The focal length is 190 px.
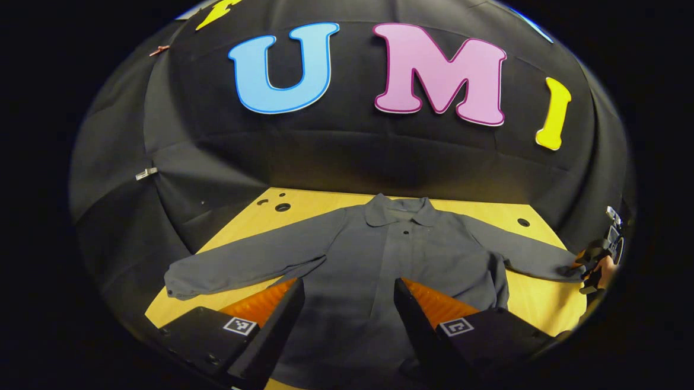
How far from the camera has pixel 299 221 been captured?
535mm

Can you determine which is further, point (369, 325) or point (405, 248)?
point (405, 248)

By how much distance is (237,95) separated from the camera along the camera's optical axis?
0.439 metres

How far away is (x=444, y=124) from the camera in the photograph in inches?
16.40

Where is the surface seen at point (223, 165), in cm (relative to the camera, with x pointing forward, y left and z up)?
(65.2, 50.3, 14.1)

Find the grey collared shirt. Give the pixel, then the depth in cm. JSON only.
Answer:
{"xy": [380, 276], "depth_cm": 34.3}

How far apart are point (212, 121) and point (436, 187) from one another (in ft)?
2.734

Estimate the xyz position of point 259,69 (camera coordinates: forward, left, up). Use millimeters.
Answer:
(377, 246, 397)

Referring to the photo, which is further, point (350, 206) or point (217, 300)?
point (350, 206)

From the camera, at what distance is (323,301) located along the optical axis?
0.974 feet

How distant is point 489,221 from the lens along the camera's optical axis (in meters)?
0.478

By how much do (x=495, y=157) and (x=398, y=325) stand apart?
56.4 centimetres

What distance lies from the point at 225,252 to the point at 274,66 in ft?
1.892

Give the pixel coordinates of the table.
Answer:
(541,303)

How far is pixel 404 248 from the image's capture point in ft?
1.376

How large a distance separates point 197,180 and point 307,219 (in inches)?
21.10

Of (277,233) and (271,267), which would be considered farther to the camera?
(277,233)

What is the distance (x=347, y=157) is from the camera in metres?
0.563

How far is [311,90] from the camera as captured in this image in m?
0.417
